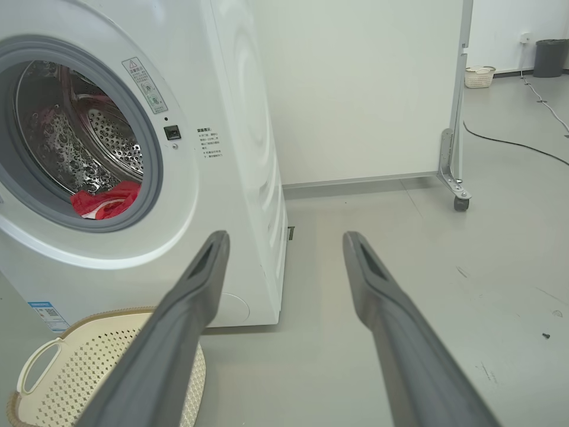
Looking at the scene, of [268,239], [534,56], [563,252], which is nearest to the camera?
[268,239]

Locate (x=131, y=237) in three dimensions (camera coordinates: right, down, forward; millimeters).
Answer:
(-295, 45, 555)

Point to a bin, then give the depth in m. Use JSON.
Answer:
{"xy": [550, 56], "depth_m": 2.235}

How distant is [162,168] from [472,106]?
2160 millimetres

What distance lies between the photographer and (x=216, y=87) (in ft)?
1.332

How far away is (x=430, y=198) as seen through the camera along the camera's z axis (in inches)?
42.96

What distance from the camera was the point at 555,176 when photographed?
1099 millimetres

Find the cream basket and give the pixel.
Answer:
(49, 361)

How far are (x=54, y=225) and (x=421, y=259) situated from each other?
0.870 metres

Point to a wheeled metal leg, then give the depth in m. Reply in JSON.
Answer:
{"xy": [454, 190], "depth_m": 1.003}

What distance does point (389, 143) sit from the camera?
1.043 m

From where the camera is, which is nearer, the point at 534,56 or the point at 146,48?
the point at 146,48

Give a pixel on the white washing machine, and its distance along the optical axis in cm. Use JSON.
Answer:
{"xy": [227, 147], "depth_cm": 44.6}

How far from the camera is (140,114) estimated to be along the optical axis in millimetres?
441

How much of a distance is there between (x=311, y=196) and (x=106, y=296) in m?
0.837

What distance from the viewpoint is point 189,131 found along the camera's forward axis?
0.442 m

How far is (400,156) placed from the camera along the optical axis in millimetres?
1066

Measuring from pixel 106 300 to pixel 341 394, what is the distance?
0.525 meters

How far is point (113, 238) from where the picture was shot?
55.9cm

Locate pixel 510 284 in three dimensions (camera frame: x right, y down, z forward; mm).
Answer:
(532, 168, 694)

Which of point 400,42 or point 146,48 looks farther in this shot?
point 400,42
